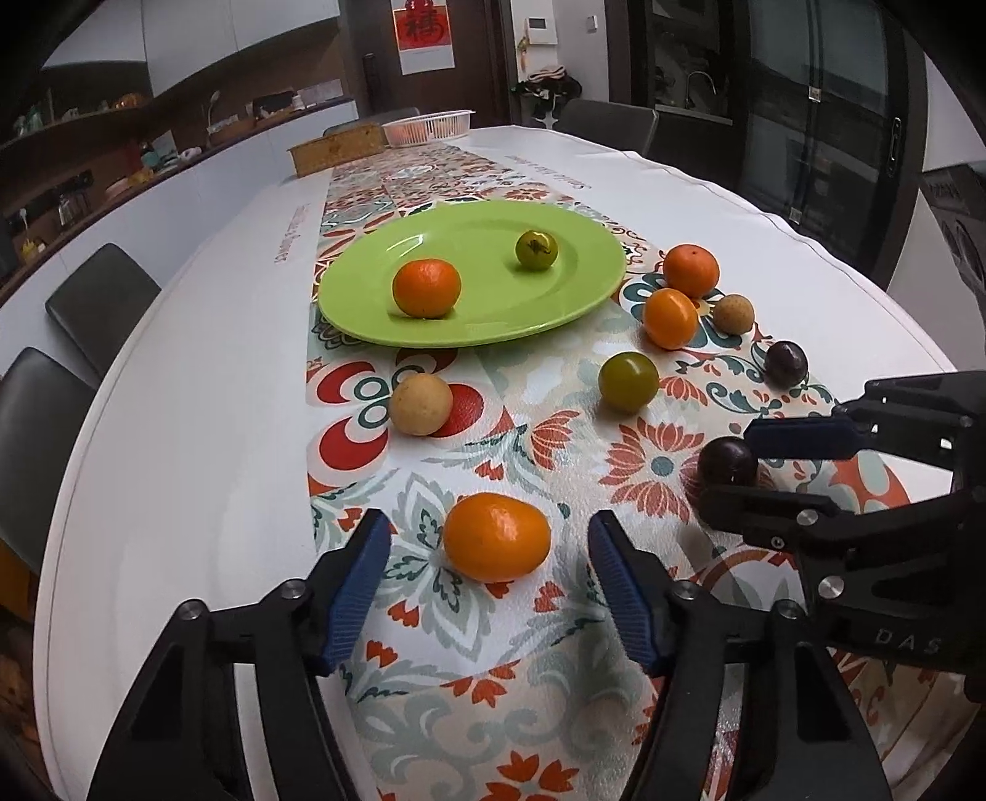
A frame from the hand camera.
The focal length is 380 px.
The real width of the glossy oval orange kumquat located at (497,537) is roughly 3.5 cm.
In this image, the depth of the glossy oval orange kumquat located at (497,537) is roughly 11.2 cm.
